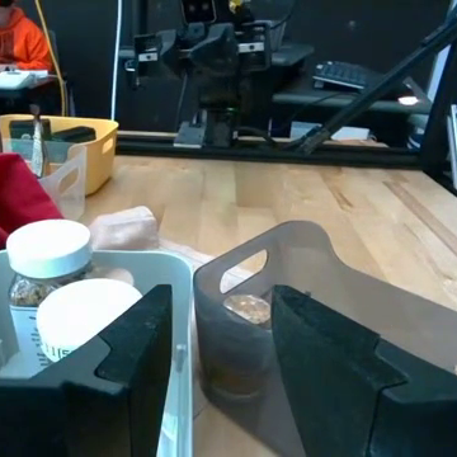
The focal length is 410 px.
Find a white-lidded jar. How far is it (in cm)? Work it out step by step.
Pixel: (90, 302)
Edge pixels: (40, 336), (122, 282)
Span in pixels = sqrt((122 - 40)^2 + (336 - 282)^2) = 98 px
Actual span: about 4.3 cm
Depth = focal length * actual span / span in pixels = 410 * 4.3 / 98 = 18.0 cm
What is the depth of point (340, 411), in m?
0.067
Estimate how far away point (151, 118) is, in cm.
124.1
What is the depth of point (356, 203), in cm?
59.0
